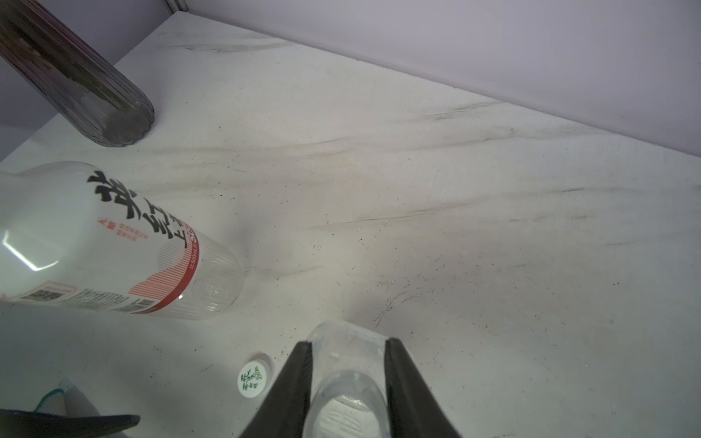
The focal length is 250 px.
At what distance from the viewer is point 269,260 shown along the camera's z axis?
0.988 ft

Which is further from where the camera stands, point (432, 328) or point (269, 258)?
point (269, 258)

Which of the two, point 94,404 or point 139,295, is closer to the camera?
point 139,295

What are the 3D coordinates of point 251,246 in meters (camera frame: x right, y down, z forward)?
(-0.119, 0.038, 0.309)

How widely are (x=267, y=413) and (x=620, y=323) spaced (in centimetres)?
36.3

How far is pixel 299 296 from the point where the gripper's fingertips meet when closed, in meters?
0.20

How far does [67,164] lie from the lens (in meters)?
0.14

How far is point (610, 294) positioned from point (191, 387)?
17.79 inches

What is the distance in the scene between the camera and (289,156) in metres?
0.36

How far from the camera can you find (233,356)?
10.28 inches

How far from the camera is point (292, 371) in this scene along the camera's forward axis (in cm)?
7.7

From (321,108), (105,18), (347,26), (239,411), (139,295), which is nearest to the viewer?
(139,295)

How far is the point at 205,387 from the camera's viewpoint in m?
0.25

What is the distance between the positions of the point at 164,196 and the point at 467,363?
424 mm

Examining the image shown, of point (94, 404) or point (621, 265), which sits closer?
point (94, 404)

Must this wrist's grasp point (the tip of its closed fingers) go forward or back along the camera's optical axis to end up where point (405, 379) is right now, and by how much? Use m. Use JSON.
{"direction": "back", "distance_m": 0.023}

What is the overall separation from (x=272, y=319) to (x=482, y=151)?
34.2 cm

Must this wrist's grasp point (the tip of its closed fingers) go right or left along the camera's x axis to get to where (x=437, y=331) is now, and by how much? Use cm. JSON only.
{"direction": "right", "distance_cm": 9.6}

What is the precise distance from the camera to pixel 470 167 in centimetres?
33.6

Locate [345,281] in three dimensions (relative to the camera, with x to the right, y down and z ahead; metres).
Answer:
(-0.001, 0.073, 0.286)

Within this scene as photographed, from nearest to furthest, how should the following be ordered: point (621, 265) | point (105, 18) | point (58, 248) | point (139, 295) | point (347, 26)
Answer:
1. point (58, 248)
2. point (139, 295)
3. point (621, 265)
4. point (347, 26)
5. point (105, 18)

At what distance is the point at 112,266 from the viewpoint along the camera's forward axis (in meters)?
0.14

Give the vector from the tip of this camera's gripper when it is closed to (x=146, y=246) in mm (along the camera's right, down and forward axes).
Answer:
(-127, -32, 60)

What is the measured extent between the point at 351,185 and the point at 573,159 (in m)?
0.30

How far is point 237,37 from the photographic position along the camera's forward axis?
485 mm

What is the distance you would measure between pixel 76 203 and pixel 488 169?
394 millimetres

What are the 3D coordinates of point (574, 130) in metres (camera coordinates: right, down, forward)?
(0.326, -0.111, 0.349)
